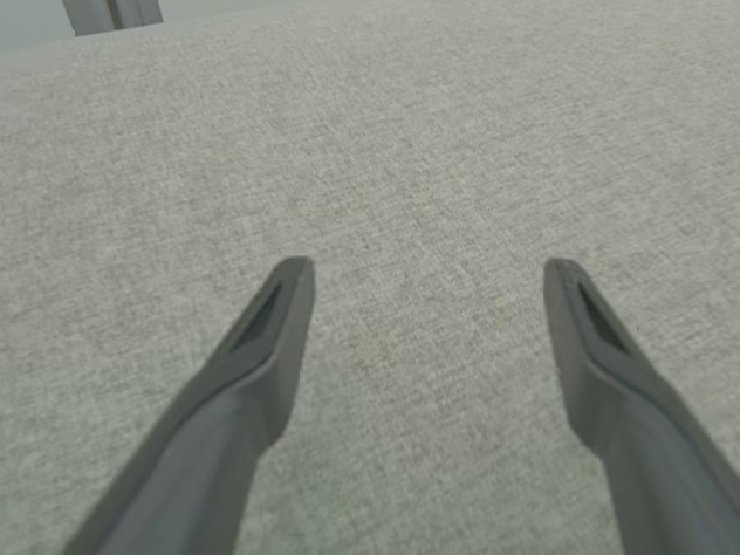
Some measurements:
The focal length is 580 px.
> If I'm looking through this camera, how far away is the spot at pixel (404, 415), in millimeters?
117mm
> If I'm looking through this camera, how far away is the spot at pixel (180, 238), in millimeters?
153mm
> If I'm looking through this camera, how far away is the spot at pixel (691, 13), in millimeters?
270mm
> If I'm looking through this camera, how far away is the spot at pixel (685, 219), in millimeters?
157mm
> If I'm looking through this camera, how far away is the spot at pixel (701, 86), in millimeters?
212mm
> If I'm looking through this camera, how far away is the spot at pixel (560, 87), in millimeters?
208mm
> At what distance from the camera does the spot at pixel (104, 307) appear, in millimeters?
137mm
